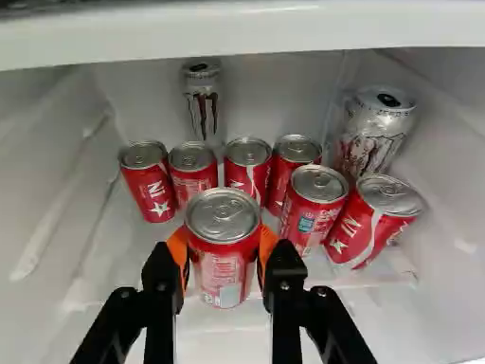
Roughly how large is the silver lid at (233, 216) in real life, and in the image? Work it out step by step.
True size ≈ 5.2 cm
Opposite edges: (186, 216), (260, 216)
Size in the image = 260 − 186 = 74 px
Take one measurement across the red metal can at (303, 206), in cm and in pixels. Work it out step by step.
True size ≈ 5.1 cm
Opposite edges: (285, 197), (334, 221)
Size in the image = √((334 − 285)² + (221 − 197)²) = 55 px
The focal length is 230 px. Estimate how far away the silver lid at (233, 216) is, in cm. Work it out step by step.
Depth = focal length × true size / size in the image = 230 × 5.2 / 74 = 16.2 cm
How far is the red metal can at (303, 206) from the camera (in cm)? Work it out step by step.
Depth = focal length × true size / size in the image = 230 × 5.1 / 55 = 21.3 cm
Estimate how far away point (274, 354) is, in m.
0.09
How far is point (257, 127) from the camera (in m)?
0.41
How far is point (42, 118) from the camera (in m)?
0.22
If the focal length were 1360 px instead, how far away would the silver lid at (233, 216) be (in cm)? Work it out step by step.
Depth = focal length × true size / size in the image = 1360 × 5.2 / 74 = 95.6 cm
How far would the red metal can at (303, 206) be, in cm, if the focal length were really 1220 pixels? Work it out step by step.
Depth = focal length × true size / size in the image = 1220 × 5.1 / 55 = 113.1 cm
